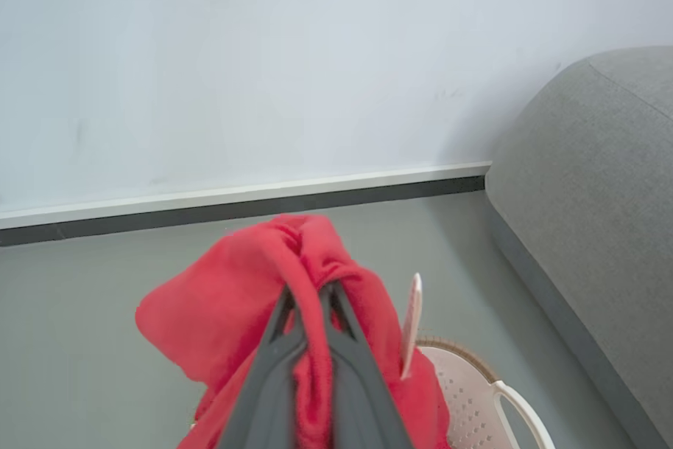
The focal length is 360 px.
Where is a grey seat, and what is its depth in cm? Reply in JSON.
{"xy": [632, 172], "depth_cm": 37.0}
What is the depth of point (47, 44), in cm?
43.2
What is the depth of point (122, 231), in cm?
66.6
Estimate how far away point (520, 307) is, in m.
0.588
